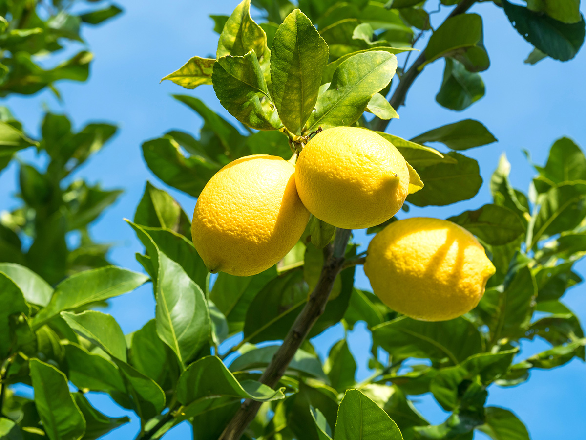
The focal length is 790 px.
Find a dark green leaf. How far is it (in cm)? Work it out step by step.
Pixel: (296, 69)
Edges: (293, 132), (300, 11)
Size in the image = sqrt((300 - 293)^2 + (132 - 11)^2) = 121 px
Physical size: about 7.3 cm
Depth = focal length * physical size / size in the image = 790 * 7.3 / 121 = 47.7 cm
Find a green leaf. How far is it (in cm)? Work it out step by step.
Pixel: (177, 303)
Edges: (133, 223), (195, 354)
Size in the image = sqrt((195 - 133)^2 + (354 - 223)^2) = 145 px
Physical size: about 10.5 cm
Depth = focal length * physical size / size in the image = 790 * 10.5 / 145 = 57.2 cm
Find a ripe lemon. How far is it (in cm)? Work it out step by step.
Pixel: (428, 268)
Edges: (366, 256), (486, 279)
Size in the image = sqrt((486 - 366)^2 + (279 - 256)^2) = 122 px
Physical size: about 8.2 cm
Depth = focal length * physical size / size in the image = 790 * 8.2 / 122 = 53.1 cm
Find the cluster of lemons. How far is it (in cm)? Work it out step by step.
Pixel: (346, 202)
Edges: (208, 183), (494, 267)
Size in the image = sqrt((494 - 208)^2 + (267 - 183)^2) = 298 px
Physical size: about 17.7 cm
Depth = focal length * physical size / size in the image = 790 * 17.7 / 298 = 46.9 cm
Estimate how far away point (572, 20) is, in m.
0.605
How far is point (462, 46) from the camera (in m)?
0.609
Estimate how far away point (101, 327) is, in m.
0.566
